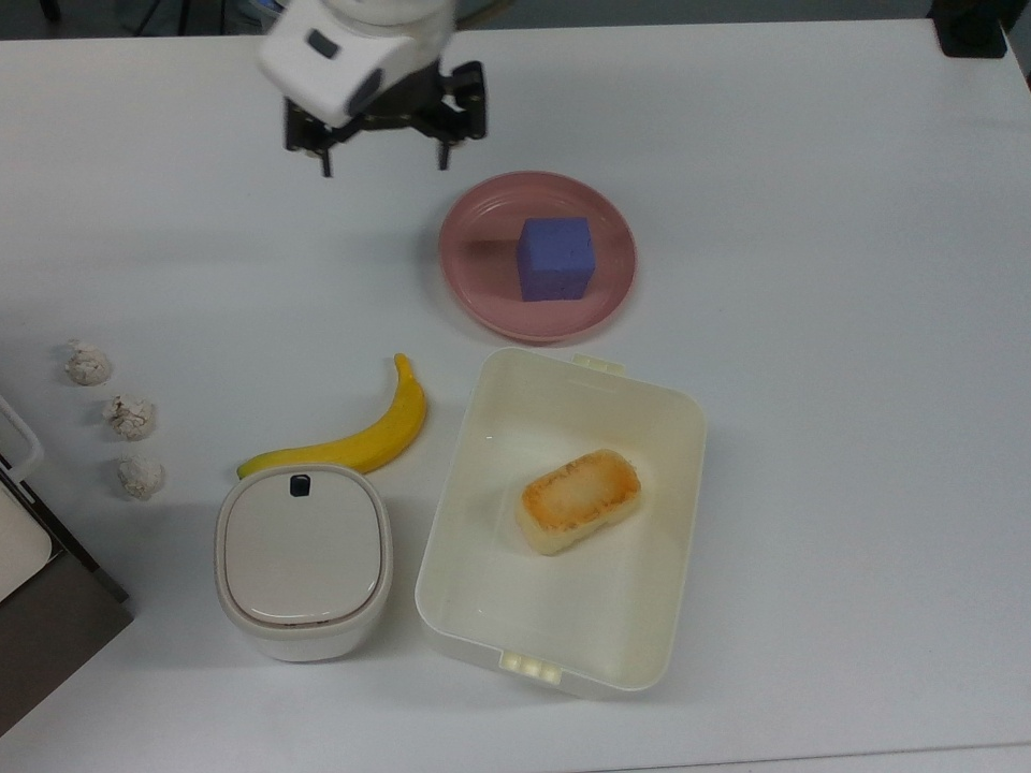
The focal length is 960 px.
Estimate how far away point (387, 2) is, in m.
0.534
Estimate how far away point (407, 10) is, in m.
0.540
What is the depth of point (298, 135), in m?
0.703
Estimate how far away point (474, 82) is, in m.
0.671
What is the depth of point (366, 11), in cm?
54.2
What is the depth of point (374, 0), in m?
0.534
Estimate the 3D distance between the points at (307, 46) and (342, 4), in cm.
3.2
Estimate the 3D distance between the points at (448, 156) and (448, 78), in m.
0.087
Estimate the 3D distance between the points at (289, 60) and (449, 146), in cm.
20.7
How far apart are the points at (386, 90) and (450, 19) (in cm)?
6.3
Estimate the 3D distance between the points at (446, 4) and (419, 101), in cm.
9.0
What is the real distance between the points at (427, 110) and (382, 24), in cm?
14.1
